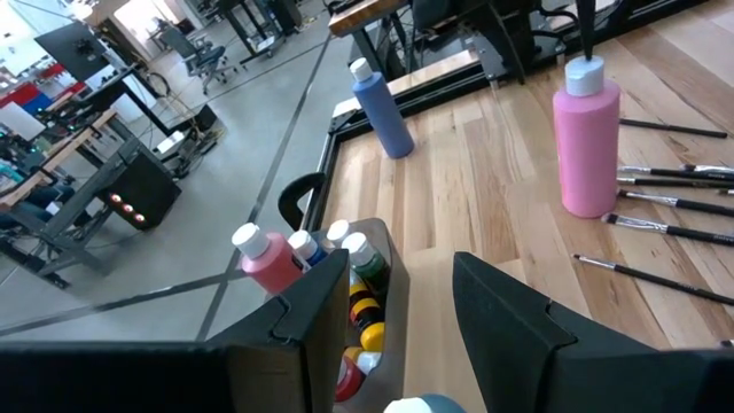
Name the wider object in real life: the white cap at x=585, y=70 or the pink paint bottle at x=587, y=101.
1) the pink paint bottle
2) the white cap
1
If the tall blue bottle at x=371, y=90 were picked up and set down at the white cap at x=585, y=70, which way would it have moved across the image: left or right?
1) right
2) left
1
With the gripper camera view in mind, would the tall blue bottle at x=371, y=90 be narrower than 2cm?
1) Yes
2) No
2
If the white cap at x=585, y=70 were pushed to the tall blue bottle at x=371, y=90, would it move closer to the viewer or farther from the viewer?
1) closer
2) farther
2
Which direction, right or left, gets the pink paint bottle at x=587, y=101 over to the tall blue bottle at x=371, y=90?
1) left
2) right
1
Which is true of the tall blue bottle at x=371, y=90 compared with the pink paint bottle at x=587, y=101: it is farther from the camera, or it is closer to the camera?
1) closer
2) farther
2
